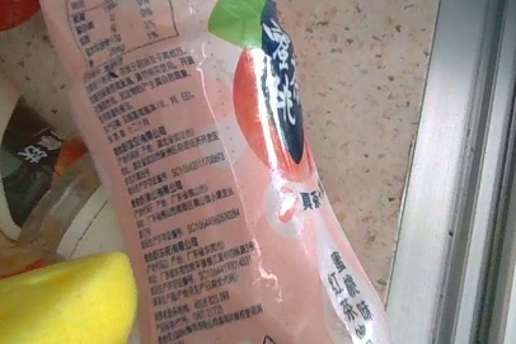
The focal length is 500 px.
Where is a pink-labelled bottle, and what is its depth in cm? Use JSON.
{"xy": [261, 311], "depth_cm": 12.0}
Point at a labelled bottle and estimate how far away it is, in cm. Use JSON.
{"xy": [1, 168], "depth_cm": 14.4}
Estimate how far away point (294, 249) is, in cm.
12.7
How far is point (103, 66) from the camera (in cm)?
12.8
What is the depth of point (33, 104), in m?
0.183
